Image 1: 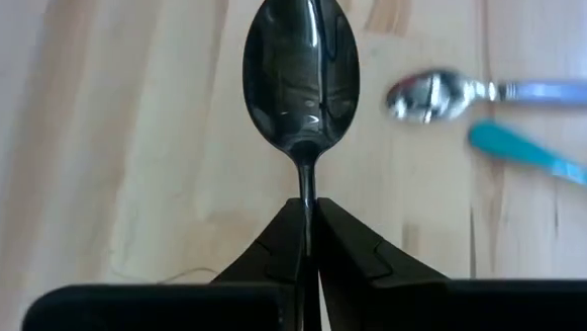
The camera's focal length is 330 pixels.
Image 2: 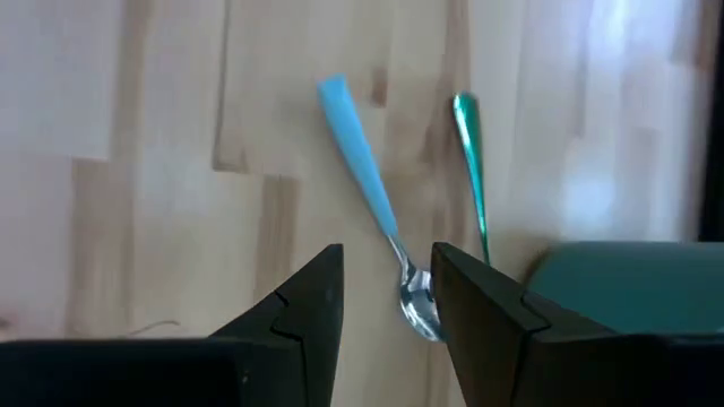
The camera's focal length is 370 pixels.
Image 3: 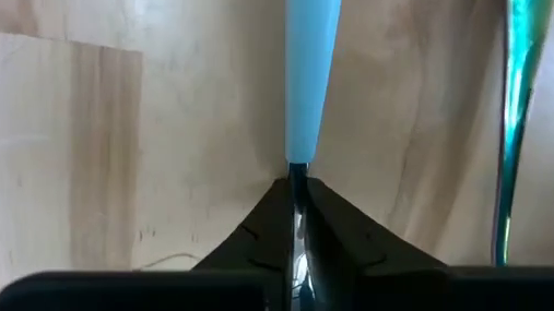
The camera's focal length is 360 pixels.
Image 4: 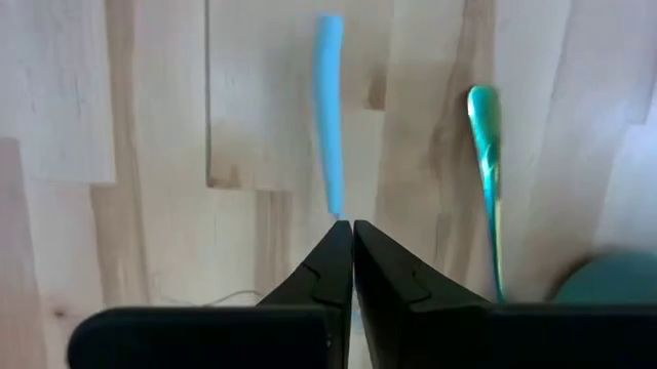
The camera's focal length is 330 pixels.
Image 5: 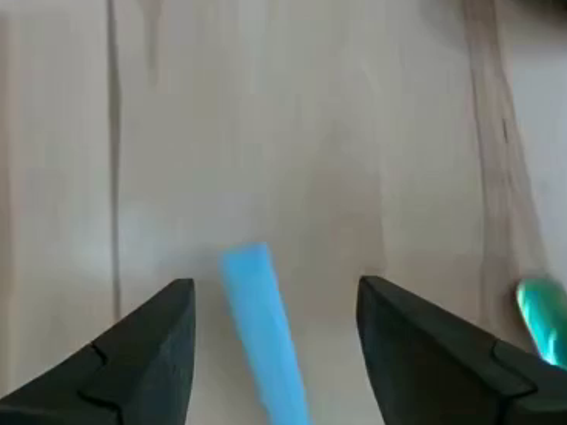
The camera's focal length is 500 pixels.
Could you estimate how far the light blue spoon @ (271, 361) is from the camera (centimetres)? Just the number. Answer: 15.9
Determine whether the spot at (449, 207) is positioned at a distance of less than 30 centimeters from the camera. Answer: Yes
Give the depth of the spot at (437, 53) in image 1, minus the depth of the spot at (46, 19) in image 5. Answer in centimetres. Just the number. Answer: 6.9
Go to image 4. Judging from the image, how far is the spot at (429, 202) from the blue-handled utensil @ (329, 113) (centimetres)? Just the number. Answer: 7.2
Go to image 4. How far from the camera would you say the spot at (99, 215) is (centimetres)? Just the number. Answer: 16.9
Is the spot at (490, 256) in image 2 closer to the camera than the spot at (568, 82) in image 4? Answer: No
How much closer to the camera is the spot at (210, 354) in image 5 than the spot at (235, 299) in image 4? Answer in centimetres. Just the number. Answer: 2.7
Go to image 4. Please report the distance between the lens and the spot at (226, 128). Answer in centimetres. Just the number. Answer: 16.5
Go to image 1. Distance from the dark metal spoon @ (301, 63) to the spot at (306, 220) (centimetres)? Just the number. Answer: 4.5
